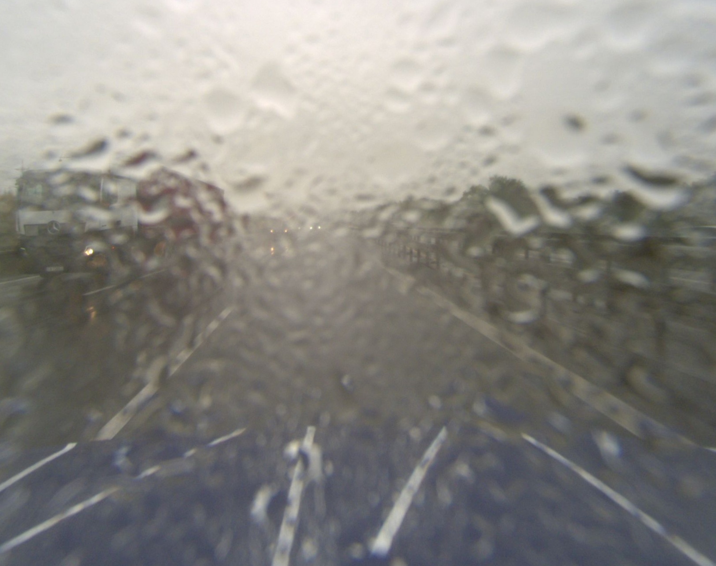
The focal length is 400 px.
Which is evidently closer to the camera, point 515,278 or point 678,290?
point 515,278

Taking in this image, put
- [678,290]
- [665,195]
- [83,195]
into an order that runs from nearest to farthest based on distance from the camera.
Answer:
[678,290] < [83,195] < [665,195]

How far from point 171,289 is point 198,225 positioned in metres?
11.3

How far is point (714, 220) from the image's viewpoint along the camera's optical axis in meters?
31.9

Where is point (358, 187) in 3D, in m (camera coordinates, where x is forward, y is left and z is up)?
(3.20, 0.01, 0.78)

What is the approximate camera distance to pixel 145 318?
709 centimetres

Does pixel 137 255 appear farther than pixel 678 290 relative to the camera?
Yes

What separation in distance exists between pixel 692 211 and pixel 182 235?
39.5 meters

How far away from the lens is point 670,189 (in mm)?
35493

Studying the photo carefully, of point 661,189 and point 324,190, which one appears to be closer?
point 324,190

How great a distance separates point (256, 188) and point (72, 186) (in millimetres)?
8072

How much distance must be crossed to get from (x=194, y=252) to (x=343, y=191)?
16237 mm

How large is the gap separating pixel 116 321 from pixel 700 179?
4102cm

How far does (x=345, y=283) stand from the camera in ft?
34.8

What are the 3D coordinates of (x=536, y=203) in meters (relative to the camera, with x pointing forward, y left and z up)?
(55.71, -23.40, 10.87)

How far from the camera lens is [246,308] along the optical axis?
7473 millimetres

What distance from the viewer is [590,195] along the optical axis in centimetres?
4746

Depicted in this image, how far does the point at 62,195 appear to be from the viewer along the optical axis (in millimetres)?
11511

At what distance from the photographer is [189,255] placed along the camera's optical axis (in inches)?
694

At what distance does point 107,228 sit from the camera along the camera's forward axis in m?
10.9

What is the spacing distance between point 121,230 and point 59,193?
219cm

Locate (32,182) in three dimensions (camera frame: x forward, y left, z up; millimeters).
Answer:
(10304, 9501, 2862)

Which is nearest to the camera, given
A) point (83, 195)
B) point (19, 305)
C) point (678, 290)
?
point (19, 305)
